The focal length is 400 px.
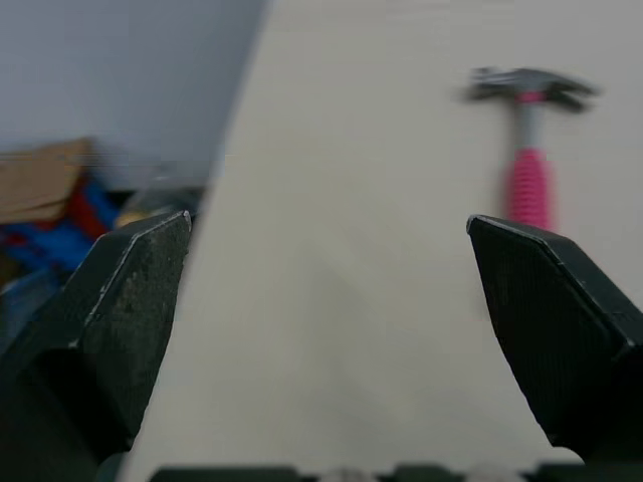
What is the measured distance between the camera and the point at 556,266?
68mm

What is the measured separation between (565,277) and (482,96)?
0.26m

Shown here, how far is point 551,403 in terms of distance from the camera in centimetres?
6.9

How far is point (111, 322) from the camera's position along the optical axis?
60 millimetres

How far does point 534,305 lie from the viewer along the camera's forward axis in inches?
2.87

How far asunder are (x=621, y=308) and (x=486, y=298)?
0.113ft

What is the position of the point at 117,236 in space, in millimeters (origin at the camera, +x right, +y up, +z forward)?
(-38, 1, 72)

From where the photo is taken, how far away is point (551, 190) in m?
0.22

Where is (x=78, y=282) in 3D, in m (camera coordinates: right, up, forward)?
(-0.039, -0.007, 0.062)

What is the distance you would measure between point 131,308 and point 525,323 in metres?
0.07

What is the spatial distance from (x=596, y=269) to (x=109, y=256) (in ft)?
0.27

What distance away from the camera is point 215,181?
10.93 inches

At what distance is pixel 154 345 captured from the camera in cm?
7.5

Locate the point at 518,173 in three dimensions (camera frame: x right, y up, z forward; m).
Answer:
(0.114, 0.039, 0.226)

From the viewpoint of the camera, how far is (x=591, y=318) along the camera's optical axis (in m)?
0.06

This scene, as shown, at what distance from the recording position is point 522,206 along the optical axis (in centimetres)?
20.6

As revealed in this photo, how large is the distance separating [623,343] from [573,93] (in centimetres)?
27.8
